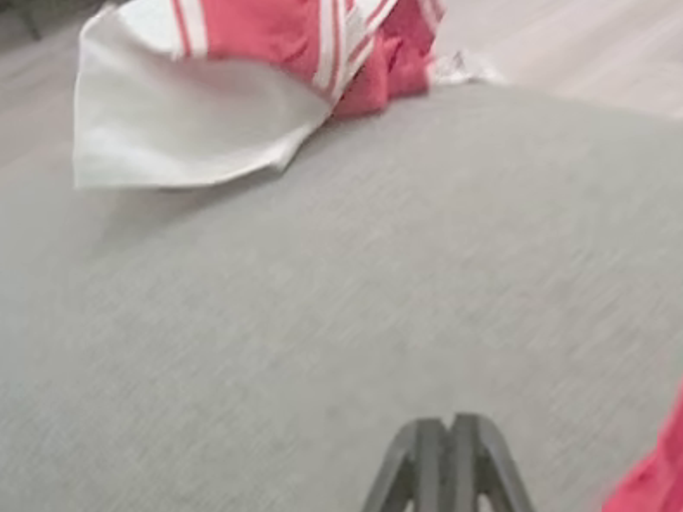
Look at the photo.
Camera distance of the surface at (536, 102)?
458 mm
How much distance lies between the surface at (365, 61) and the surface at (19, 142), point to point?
1327 mm
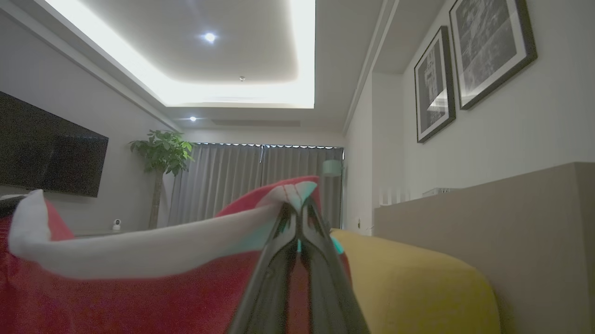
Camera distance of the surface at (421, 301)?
540 mm
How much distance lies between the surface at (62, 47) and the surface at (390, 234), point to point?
3419 mm
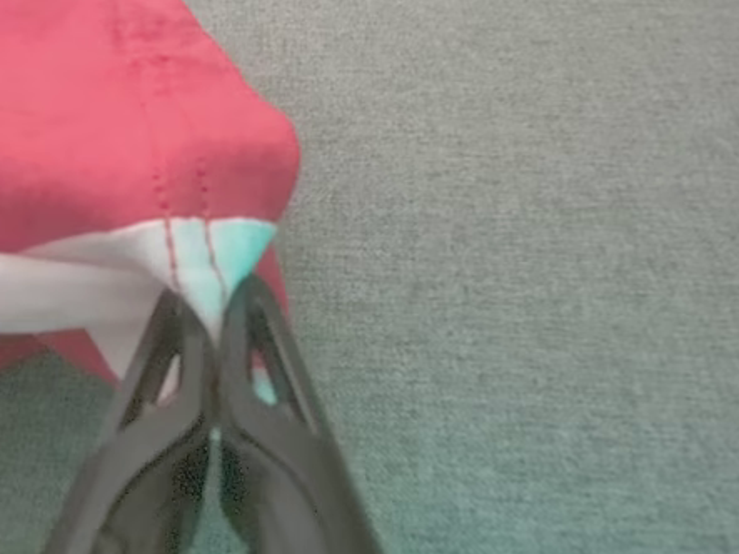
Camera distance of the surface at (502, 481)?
151 mm
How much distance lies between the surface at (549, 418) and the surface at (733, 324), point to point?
45 mm
